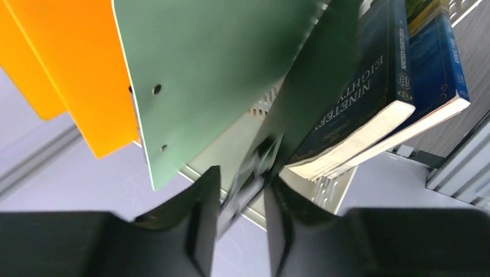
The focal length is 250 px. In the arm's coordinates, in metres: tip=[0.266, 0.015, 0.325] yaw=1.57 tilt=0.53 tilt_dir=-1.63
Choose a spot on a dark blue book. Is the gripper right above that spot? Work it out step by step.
Dark blue book: at (373, 107)
Going straight down, the gripper lands at: (360, 2)
Error right in the image ≈ 0.058 m
Error up in the image ≈ -0.009 m
Image right, in the arm's axes = (cos(yaw), sin(yaw)) = (cos(1.57), sin(1.57)) = (0.001, 1.000)
Image up, in the arm's axes = (-sin(yaw), cos(yaw)) = (-1.000, 0.001)
Move = error right × image right + error up × image up = 0.058 × (0.001, 1.000) + (-0.009) × (-1.000, 0.001) = (0.009, 0.058) m
Goal = tip + move = (0.266, 0.015) + (0.009, 0.058) = (0.275, 0.073) m
Length of the move = √(0.009² + 0.058²) = 0.059 m
Lined up (within 0.02 m)? 0.059 ≥ 0.02, so no
